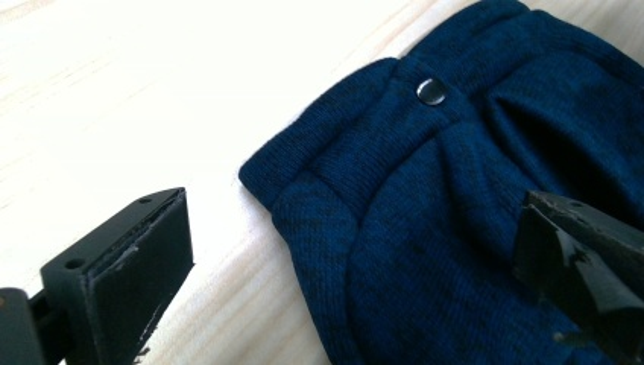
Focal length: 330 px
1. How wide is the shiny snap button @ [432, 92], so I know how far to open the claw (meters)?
Approximately 0.012 meters.
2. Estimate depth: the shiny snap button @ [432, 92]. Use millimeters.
About 138 millimeters from the camera.
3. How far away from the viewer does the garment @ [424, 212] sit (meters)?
About 0.117 meters from the camera.
